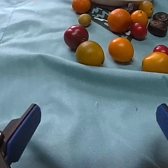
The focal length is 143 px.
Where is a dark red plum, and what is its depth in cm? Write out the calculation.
Pixel: (76, 35)
Edges: (66, 44), (85, 28)
Size in pixels = √((85 - 66)² + (44 - 28)²) = 25 px
Physical size ≈ 3.9 cm
Distance = focal length · physical size / size in pixels = 143 · 3.9 / 25 = 22.3 cm
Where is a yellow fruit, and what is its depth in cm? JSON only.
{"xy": [90, 53], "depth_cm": 18.5}
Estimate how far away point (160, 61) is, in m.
0.18
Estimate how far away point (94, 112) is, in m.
0.15
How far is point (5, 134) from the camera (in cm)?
6.5
